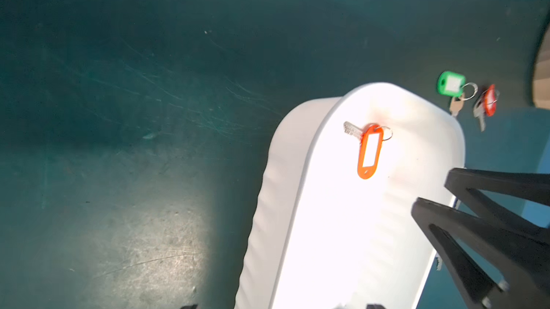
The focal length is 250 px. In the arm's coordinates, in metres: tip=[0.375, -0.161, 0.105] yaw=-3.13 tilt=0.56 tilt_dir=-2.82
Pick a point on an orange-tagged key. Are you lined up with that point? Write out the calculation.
Orange-tagged key: at (371, 141)
Where the gripper would land: (215, 203)
Offset right in the image ≈ 0.139 m
Offset up in the image ≈ 0.027 m
Image right, in the arm's axes = (cos(yaw), sin(yaw)) = (cos(-3.13), sin(-3.13)) = (-1.000, -0.012)
Image up, in the arm's axes = (-sin(yaw), cos(yaw)) = (0.012, -1.000)
Move = offset right × image right + offset up × image up = 0.139 × (-1.000, -0.012) + 0.027 × (0.012, -1.000) = (-0.139, -0.029) m
Target = tip + move = (0.375, -0.161) + (-0.139, -0.029) = (0.236, -0.190) m
Distance to move = √((-0.139)² + (-0.029)²) = 0.142 m
Lined up (within 0.02 m)? 0.142 ≥ 0.02, so no
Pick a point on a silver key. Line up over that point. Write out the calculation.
Silver key: at (479, 112)
Where the gripper would land: (215, 203)
Offset right in the image ≈ 0.343 m
Offset up in the image ≈ 0.038 m
Image right, in the arm's axes = (cos(yaw), sin(yaw)) = (cos(-3.13), sin(-3.13)) = (-1.000, -0.012)
Image up, in the arm's axes = (-sin(yaw), cos(yaw)) = (0.012, -1.000)
Move = offset right × image right + offset up × image up = 0.343 × (-1.000, -0.012) + 0.038 × (0.012, -1.000) = (-0.343, -0.042) m
Target = tip + move = (0.375, -0.161) + (-0.343, -0.042) = (0.032, -0.203) m
Distance to move = √((-0.343)² + (-0.042)²) = 0.346 m
Lined up already (within 0.02 m)? 0.346 ≥ 0.02, so no
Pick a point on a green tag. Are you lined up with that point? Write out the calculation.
Green tag: at (450, 86)
Where the gripper would land: (215, 203)
Offset right in the image ≈ 0.253 m
Offset up in the image ≈ 0.070 m
Image right, in the arm's axes = (cos(yaw), sin(yaw)) = (cos(-3.13), sin(-3.13)) = (-1.000, -0.012)
Image up, in the arm's axes = (-sin(yaw), cos(yaw)) = (0.012, -1.000)
Move = offset right × image right + offset up × image up = 0.253 × (-1.000, -0.012) + 0.070 × (0.012, -1.000) = (-0.252, -0.073) m
Target = tip + move = (0.375, -0.161) + (-0.252, -0.073) = (0.123, -0.234) m
Distance to move = √((-0.252)² + (-0.073)²) = 0.262 m
Lined up (within 0.02 m)? 0.262 ≥ 0.02, so no
